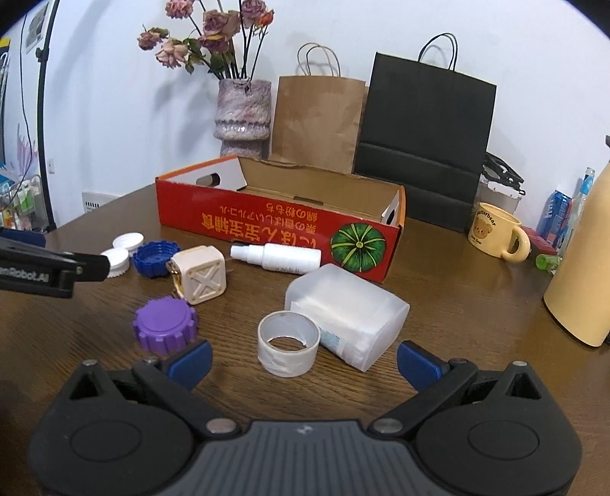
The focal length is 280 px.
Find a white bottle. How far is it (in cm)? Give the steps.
Position in the image: (274, 257)
Edges: (230, 251), (320, 263)
Apparent size = √((320 − 230)² + (263 − 251)²) = 91 px
Real size ≈ 9.8 cm
Distance from the camera = focal length × real size / apparent size = 280 × 9.8 / 91 = 30.2 cm
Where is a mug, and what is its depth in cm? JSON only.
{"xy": [494, 233], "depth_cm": 42.9}
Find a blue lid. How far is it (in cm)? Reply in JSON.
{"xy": [151, 257], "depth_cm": 28.2}
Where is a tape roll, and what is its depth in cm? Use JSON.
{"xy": [278, 324], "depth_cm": 21.8}
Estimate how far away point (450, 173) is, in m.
0.48
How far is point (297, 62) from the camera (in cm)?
54.9
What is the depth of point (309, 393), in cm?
18.6
